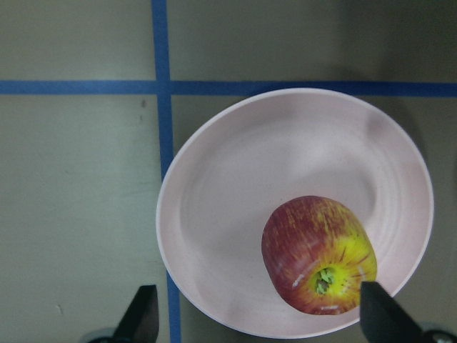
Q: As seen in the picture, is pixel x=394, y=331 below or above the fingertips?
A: Below
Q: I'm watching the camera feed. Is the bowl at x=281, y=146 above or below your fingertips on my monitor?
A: Above
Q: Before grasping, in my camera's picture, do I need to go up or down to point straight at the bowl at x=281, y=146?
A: Up
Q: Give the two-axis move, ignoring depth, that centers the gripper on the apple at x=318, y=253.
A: Right: 39 mm, then up: 7 mm
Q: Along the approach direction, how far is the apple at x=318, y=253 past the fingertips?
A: Approx. 34 mm
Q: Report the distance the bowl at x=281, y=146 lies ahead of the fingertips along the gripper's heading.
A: Approx. 86 mm
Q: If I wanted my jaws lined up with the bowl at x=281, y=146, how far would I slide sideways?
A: Right: 25 mm
